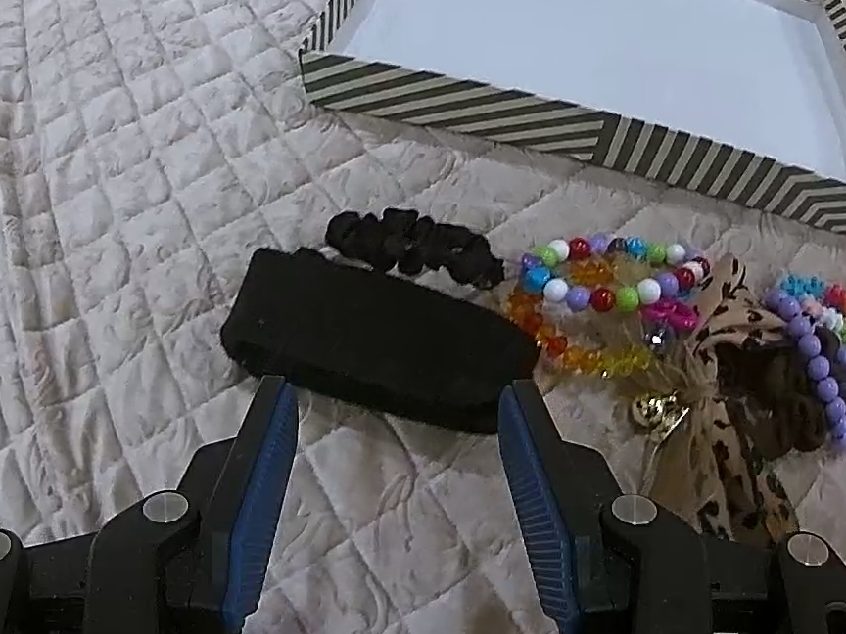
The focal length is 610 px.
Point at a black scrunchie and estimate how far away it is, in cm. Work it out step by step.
Location: (410, 243)
Edges: (328, 227), (499, 259)
Size in the image = √((499 − 328)² + (259 − 227)²) = 174 px
Physical size ≈ 6.8 cm
Depth = focal length × physical size ÷ size in the image = 610 × 6.8 ÷ 174 = 23.8 cm
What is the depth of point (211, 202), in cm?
27.0
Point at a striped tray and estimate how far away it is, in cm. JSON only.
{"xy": [351, 83], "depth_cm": 28.2}
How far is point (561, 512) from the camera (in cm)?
7.9
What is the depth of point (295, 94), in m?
0.31
